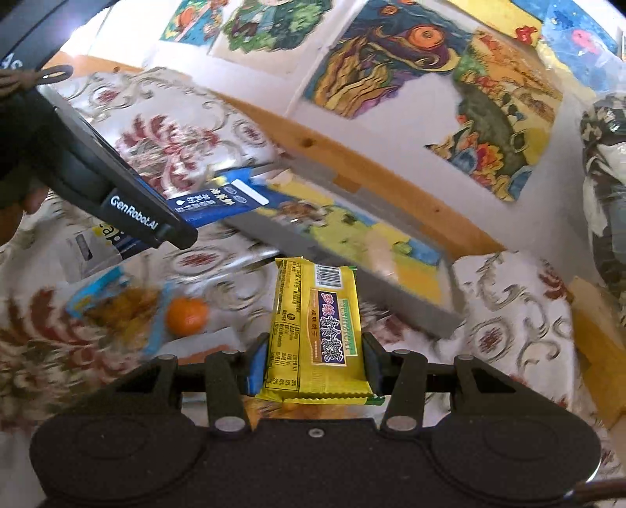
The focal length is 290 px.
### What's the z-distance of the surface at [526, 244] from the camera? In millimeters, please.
550 mm

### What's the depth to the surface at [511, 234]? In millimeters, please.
555 mm

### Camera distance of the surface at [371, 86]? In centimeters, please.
54.0 cm

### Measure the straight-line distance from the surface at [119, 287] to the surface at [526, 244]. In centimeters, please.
74.5 cm

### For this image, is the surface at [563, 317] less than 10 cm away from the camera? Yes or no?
no

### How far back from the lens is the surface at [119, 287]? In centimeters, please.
22.4 cm

